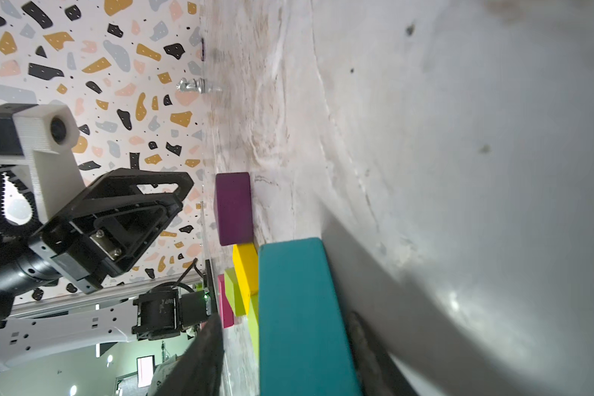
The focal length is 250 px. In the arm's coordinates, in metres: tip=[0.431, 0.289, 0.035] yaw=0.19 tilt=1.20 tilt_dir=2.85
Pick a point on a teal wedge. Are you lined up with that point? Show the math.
Teal wedge: at (297, 290)
Spot straight below the gripper: (339, 314)
Offset right in the picture ≈ 0.000 m
Offset up in the picture ≈ 0.012 m
Picture right, in the arm's axes = (cos(yaw), sin(yaw)) = (cos(0.19), sin(0.19)) = (0.982, 0.189)
Picture up, in the arm's axes = (-sin(yaw), cos(yaw)) = (-0.189, 0.982)
Move = offset right × picture right + offset up × picture up = 0.000 × (0.982, 0.189) + 0.012 × (-0.189, 0.982) = (-0.002, 0.012) m
New position = tip + move = (0.431, 0.289) + (-0.002, 0.012) = (0.429, 0.301) m
Length of the move = √((-0.002)² + 0.012²) = 0.012 m
Lined up (within 0.02 m)? 0.012 < 0.02, so yes
